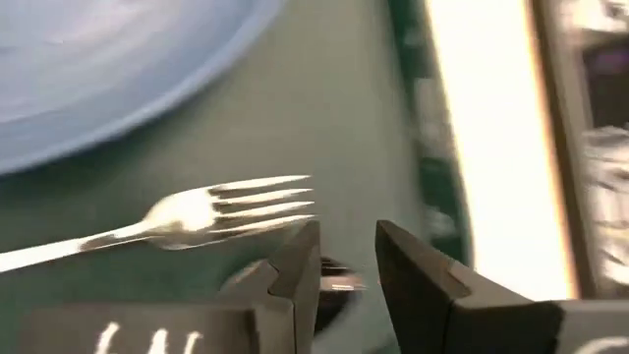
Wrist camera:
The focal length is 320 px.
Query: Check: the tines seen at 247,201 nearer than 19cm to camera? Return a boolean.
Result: true
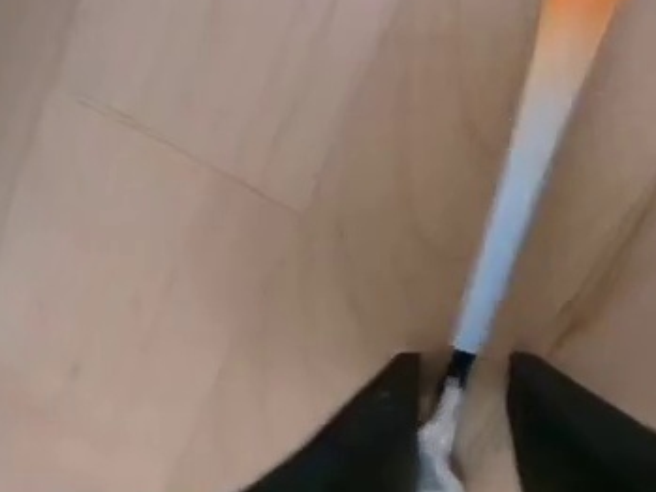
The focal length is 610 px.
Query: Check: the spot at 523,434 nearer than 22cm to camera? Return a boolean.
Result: true
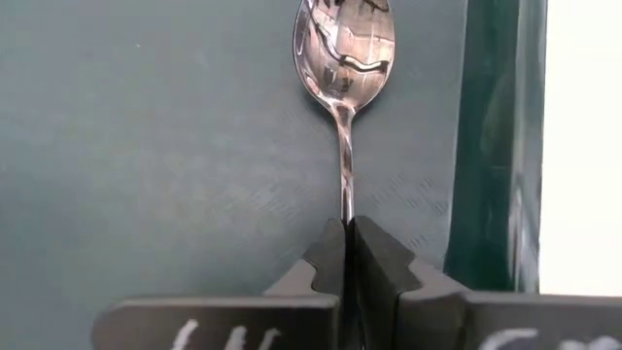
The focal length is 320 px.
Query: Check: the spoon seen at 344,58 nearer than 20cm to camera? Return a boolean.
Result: true
